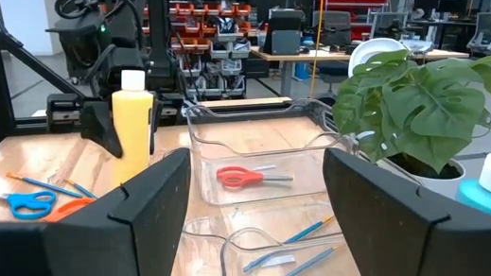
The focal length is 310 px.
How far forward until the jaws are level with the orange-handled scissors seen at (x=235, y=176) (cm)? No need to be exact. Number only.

34

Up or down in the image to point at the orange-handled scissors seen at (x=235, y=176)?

down

